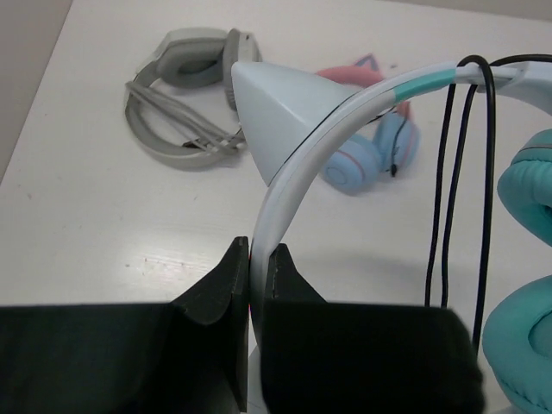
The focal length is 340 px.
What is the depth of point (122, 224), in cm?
48.0
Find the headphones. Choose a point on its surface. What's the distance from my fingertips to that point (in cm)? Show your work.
Where the fingertips would meet: pixel (262, 248), depth ≈ 14.9 cm
Headphones: pixel (194, 58), depth ≈ 47.7 cm
Ahead = object depth - fingertip depth = 47.7 - 14.9 = 32.8 cm
Right of the fingertips ≈ -10.9 cm
Down from the fingertips ≈ -23.2 cm
Straight-line distance = sqrt(ahead^2 + right^2 + down^2) = sqrt(32.8^2 + (-10.9)^2 + (-23.2)^2) = 41.6 cm
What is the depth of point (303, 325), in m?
0.033
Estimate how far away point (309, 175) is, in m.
0.122
